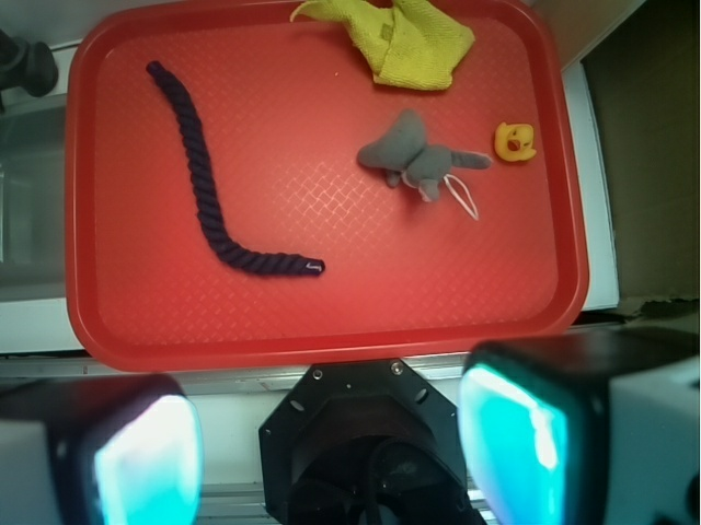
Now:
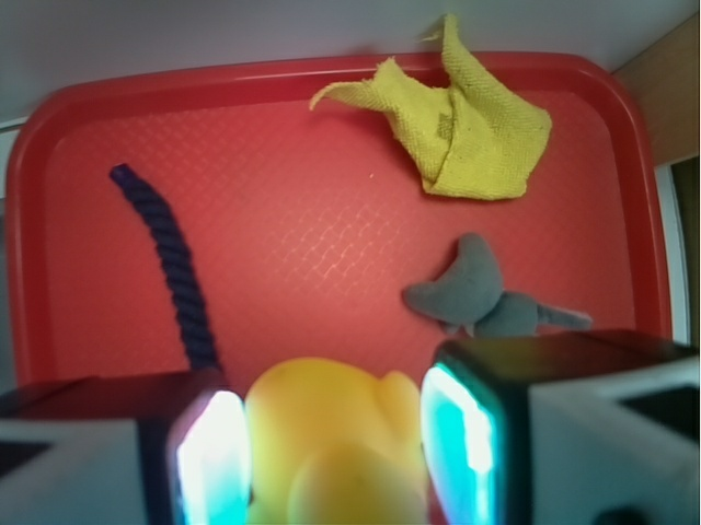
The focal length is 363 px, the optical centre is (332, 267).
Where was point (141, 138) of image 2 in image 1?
[170, 48]
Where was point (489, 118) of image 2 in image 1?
[420, 28]
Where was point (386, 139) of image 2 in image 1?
[348, 49]
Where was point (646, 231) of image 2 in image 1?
[551, 115]
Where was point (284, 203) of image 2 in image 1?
[271, 92]
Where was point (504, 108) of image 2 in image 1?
[430, 19]
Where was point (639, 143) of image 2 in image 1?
[544, 50]
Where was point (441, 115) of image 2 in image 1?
[385, 24]
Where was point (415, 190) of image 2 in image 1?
[369, 84]
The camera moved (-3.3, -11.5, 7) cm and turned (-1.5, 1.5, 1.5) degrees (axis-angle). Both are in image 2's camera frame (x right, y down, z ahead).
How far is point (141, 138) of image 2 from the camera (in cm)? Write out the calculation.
Match in image 1: (170, 48)
Lens distortion: too large to triangulate
Estimated depth ≈ 22.7 cm
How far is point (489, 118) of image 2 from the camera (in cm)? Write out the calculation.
Match in image 1: (420, 28)
Lens distortion: too large to triangulate
Estimated depth ≈ 20.8 cm
